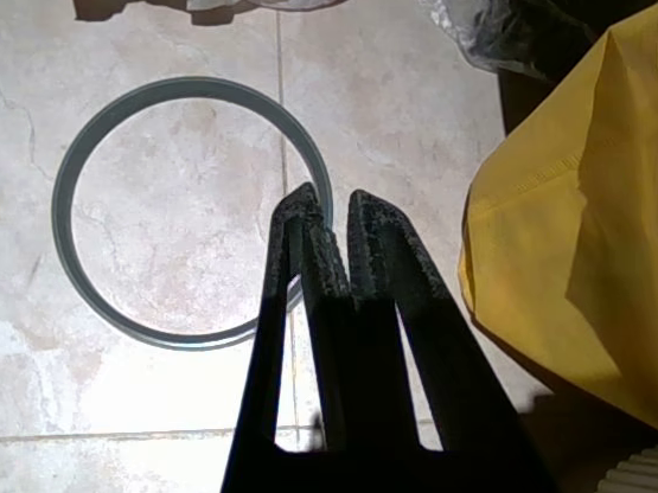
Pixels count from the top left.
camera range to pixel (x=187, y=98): 30 in
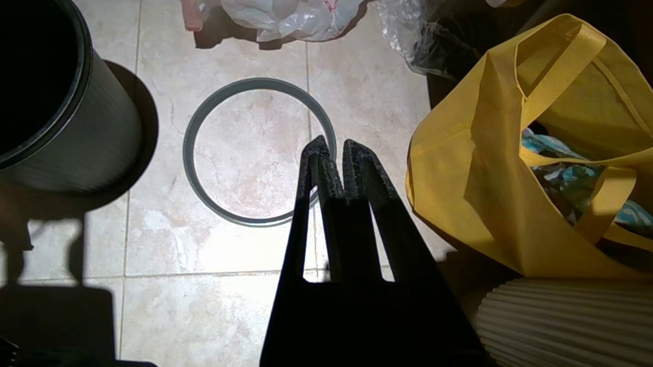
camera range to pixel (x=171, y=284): 27 in
